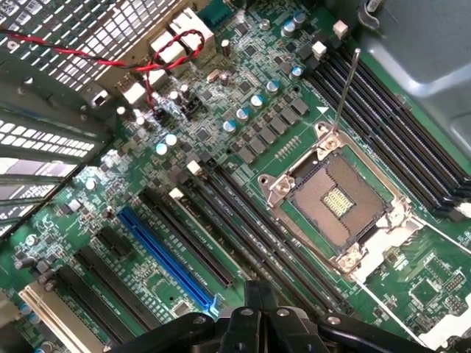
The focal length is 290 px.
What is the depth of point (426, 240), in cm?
20.9
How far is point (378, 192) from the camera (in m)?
0.209
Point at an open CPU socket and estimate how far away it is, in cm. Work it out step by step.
Position in the image: (338, 203)
Edge pixels: (299, 240), (377, 167)
Apparent size = √((377 - 299)² + (240 - 167)²) = 107 px
Real size ≈ 7.8 cm
Depth = focal length · real size / apparent size = 290 · 7.8 / 107 = 21.1 cm
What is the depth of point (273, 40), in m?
0.210
